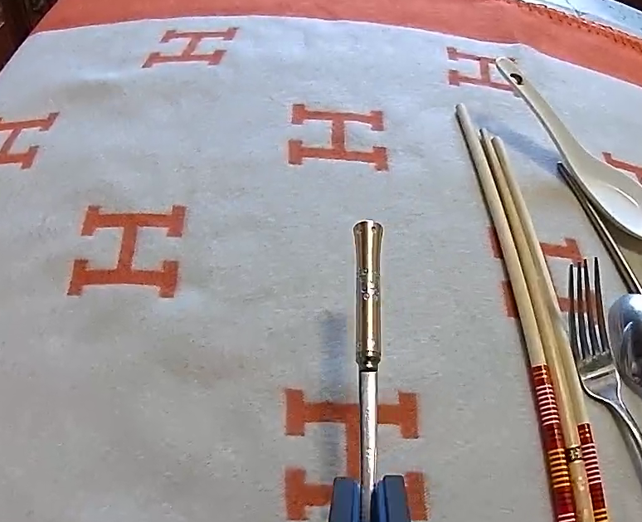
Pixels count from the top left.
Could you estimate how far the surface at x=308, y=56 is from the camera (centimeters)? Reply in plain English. Depth: 28.1 centimeters.
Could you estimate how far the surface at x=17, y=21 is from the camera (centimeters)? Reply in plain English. Depth: 46.1 centimeters.
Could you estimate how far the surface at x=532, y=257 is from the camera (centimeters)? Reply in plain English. Depth: 20.6 centimeters.
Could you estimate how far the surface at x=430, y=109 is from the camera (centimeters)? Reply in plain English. Depth: 26.1 centimeters.
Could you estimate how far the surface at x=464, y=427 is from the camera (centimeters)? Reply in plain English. Depth: 16.4 centimeters.
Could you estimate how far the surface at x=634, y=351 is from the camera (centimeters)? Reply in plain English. Depth: 17.8 centimeters.
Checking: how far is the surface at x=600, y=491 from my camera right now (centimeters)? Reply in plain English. 14.9 centimeters or so.
